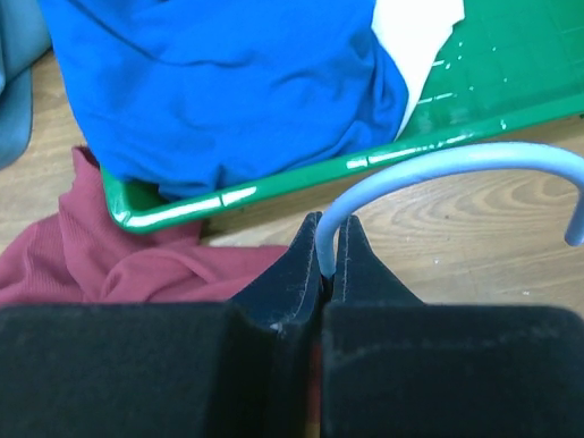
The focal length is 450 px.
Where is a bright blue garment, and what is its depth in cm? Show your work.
Pixel: (222, 60)
Opposite edges: (53, 45), (379, 45)
Apparent span = 379 - 53 = 326 px
Physical span ≈ 19.9 cm
Distance from the camera = focal length · physical span / apparent span = 450 · 19.9 / 326 = 27.5 cm
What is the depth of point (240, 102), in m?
0.277
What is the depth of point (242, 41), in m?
0.283
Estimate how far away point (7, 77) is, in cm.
29.9
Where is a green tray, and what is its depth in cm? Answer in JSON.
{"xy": [578, 24], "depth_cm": 34.1}
